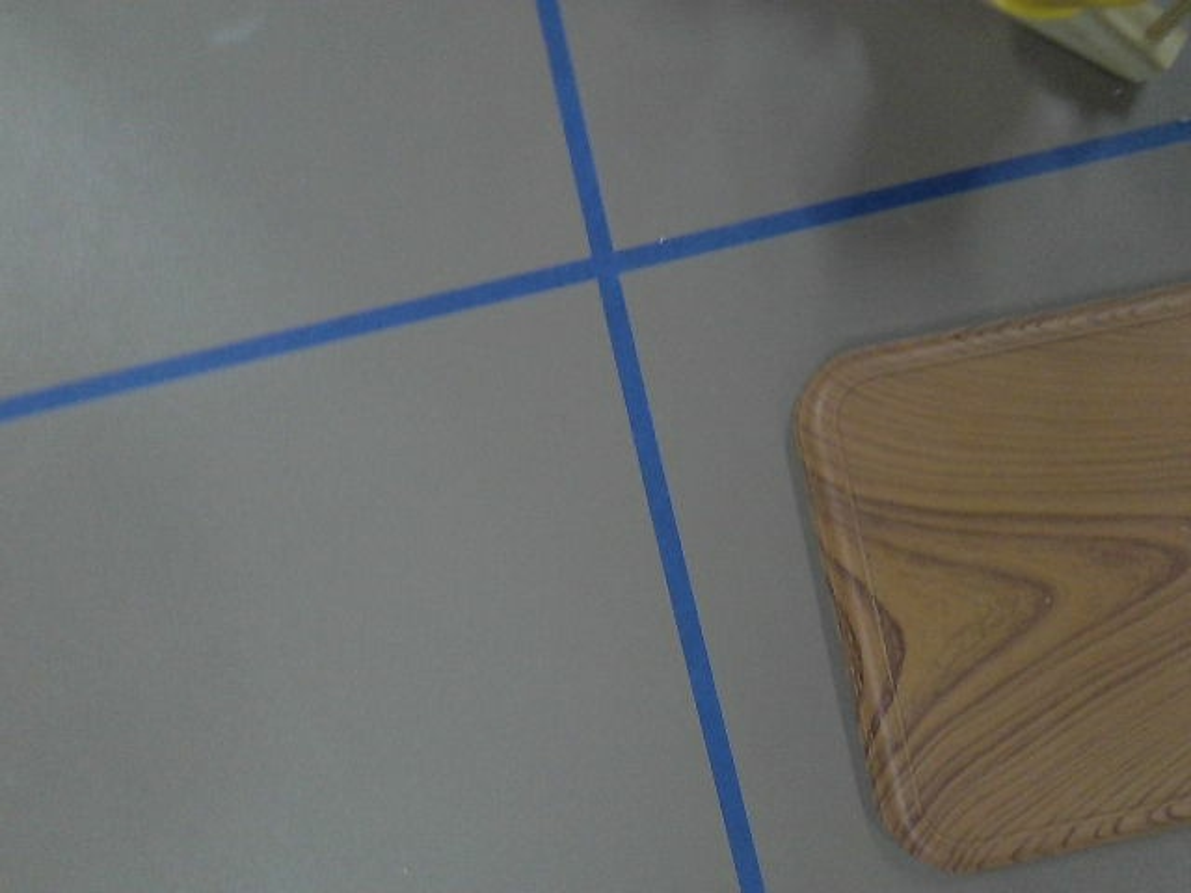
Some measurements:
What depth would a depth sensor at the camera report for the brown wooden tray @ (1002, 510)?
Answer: 35.3 cm
